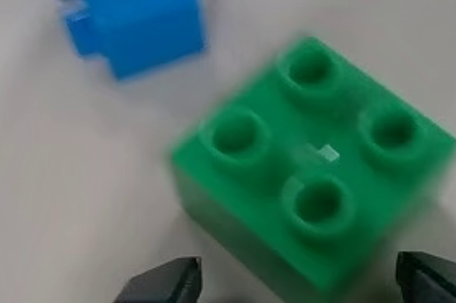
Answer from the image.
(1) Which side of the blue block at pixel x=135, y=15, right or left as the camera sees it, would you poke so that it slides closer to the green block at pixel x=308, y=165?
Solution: Left.
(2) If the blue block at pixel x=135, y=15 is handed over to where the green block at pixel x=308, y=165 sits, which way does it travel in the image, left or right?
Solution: Right.
